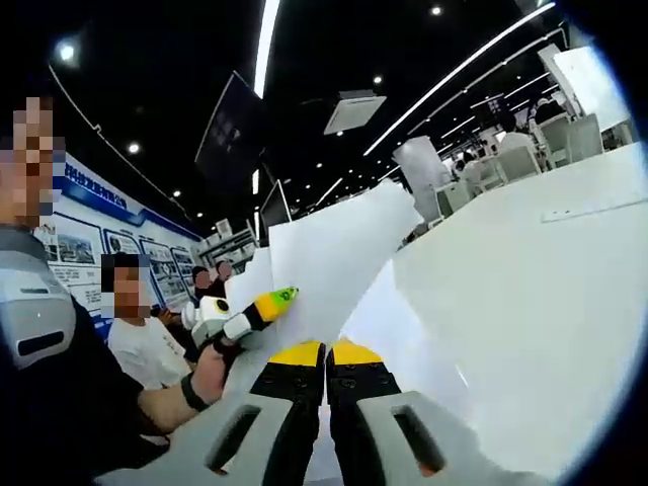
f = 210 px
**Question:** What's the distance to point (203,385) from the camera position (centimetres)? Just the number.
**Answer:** 20.4

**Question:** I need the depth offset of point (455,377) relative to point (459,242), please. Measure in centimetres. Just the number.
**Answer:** -30.1

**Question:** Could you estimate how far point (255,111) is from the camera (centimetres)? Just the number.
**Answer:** 60.3

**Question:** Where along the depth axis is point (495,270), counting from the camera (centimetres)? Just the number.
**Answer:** 23.1

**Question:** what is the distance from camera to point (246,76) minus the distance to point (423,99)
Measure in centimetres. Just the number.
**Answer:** -147.1

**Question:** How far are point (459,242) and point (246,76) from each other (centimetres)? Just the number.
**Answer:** 259.2

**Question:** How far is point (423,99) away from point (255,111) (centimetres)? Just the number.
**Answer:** 421.3

